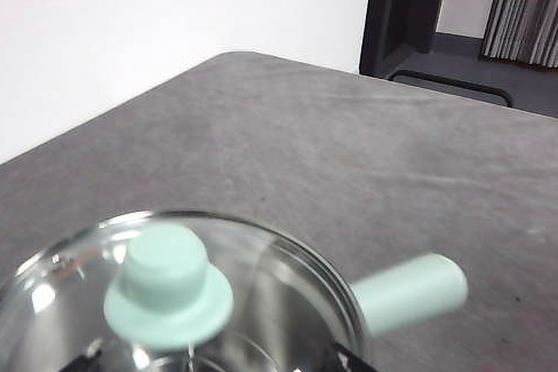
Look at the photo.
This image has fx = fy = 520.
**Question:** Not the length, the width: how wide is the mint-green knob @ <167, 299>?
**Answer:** 4.3 cm

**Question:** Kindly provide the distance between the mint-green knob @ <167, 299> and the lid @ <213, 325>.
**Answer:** 2.0 cm

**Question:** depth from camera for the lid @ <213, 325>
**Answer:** 18.9 cm

